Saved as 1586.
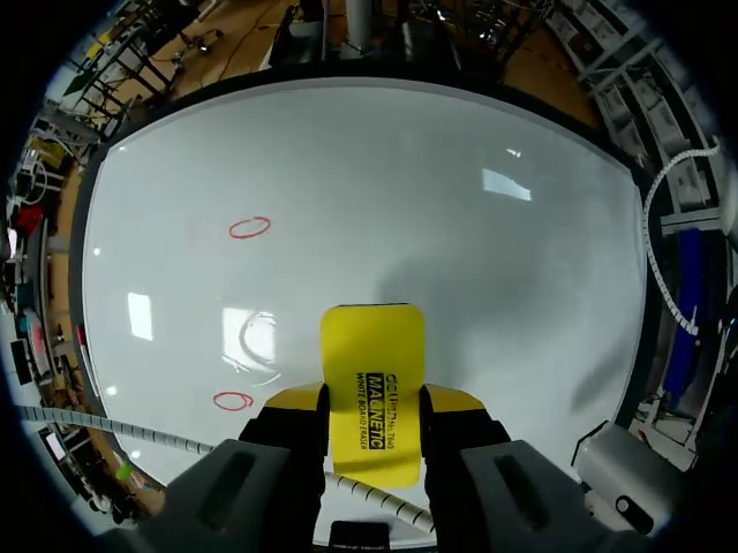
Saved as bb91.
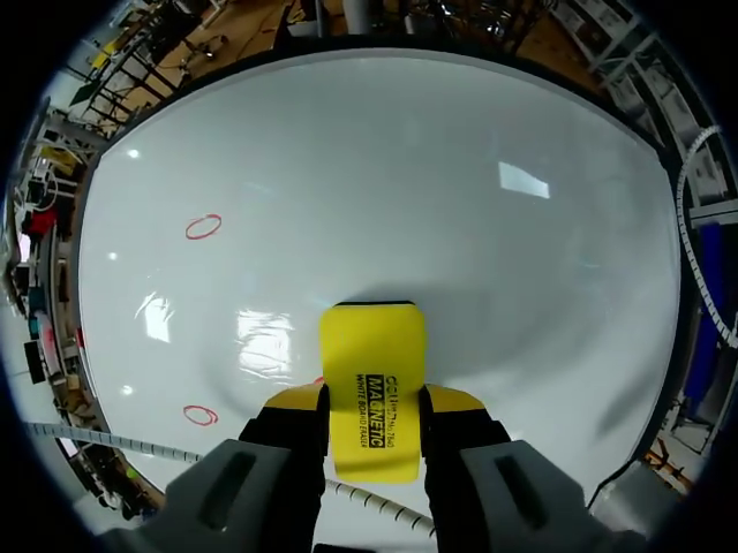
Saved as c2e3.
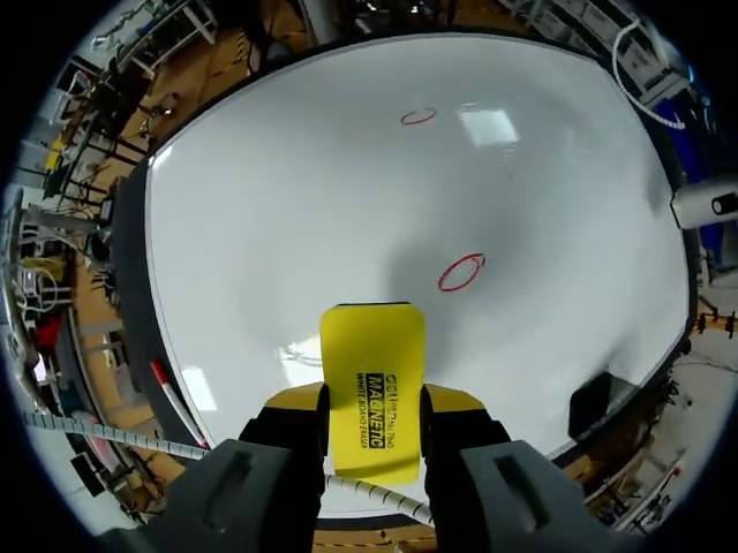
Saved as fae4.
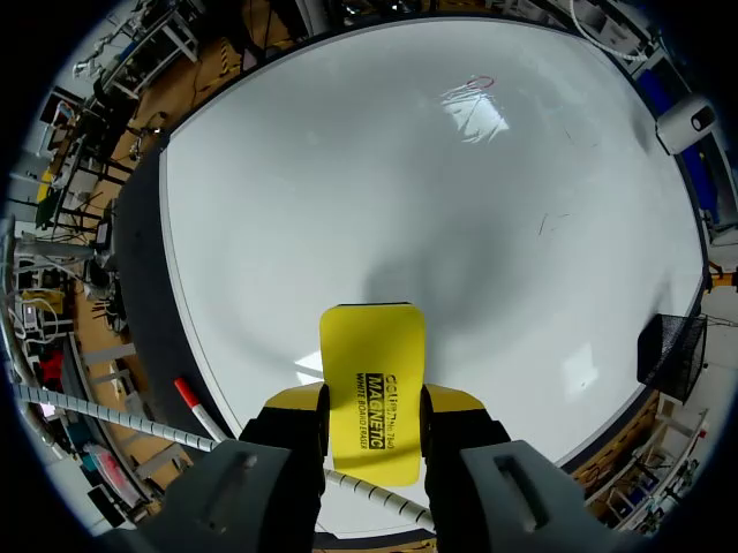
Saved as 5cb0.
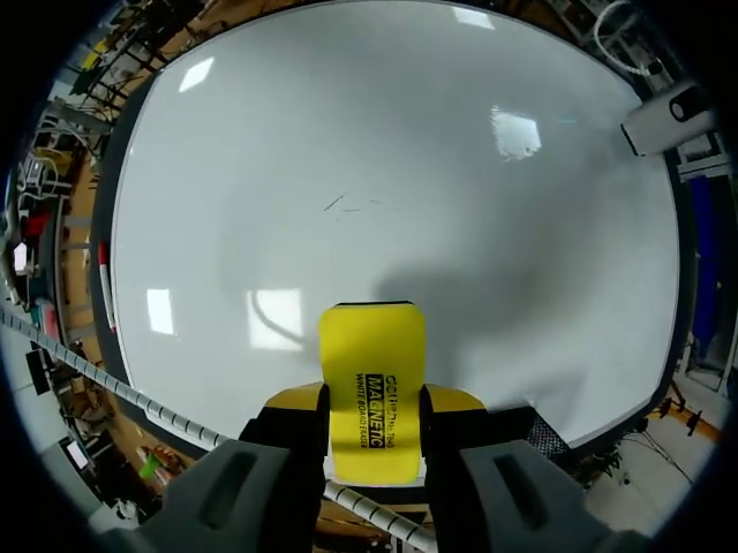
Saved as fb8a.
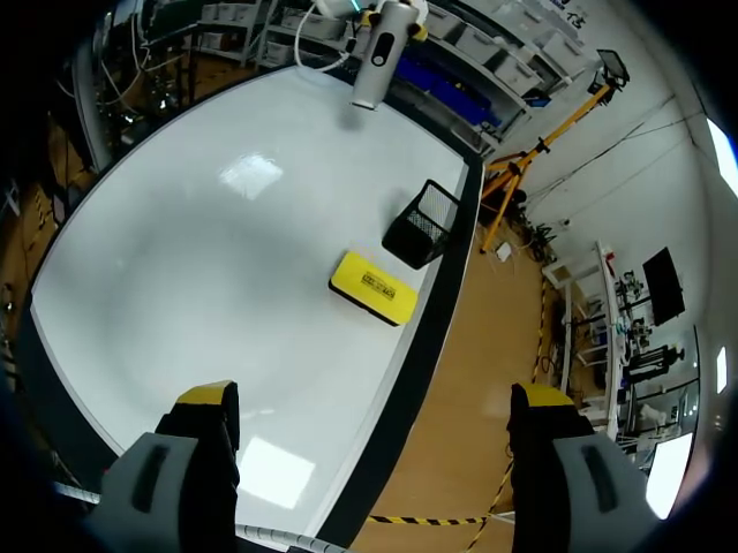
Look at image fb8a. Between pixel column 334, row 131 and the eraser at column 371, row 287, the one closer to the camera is the eraser at column 371, row 287.
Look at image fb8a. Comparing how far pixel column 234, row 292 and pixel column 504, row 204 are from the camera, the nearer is pixel column 234, row 292.
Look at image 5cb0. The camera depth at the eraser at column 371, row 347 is 4 in.
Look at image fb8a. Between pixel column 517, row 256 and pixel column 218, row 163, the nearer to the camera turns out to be pixel column 218, row 163.
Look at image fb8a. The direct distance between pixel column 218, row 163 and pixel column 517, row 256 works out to 89 in.
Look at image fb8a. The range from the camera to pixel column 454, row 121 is 67 in.
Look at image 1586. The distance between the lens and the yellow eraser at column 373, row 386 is 4 in.
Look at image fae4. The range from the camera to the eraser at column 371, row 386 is 4 in.
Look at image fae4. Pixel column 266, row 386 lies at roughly 7 in from the camera.
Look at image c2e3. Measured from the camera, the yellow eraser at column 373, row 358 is 4 in away.
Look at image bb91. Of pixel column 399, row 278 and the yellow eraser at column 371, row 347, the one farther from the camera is pixel column 399, row 278.
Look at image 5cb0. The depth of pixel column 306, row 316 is 7 in.
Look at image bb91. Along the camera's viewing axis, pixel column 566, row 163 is 5 in out.
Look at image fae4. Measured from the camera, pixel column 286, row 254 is 7 in away.
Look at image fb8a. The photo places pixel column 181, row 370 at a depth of 7 in.
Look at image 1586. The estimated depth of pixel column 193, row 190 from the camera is 7 in.
